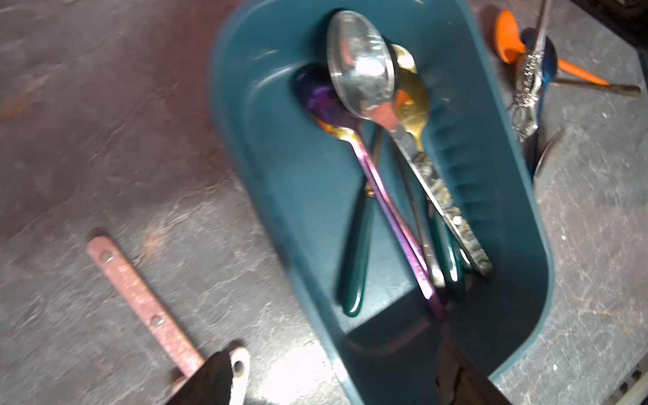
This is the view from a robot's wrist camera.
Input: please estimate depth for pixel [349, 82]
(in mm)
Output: approximately 177mm
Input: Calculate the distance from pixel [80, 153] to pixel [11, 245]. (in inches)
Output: approximately 2.3in
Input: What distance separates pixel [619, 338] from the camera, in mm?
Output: approximately 309mm
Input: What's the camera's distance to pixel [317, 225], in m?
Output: approximately 0.209m
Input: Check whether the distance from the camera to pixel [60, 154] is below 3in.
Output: no
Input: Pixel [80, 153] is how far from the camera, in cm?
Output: approximately 17.4cm
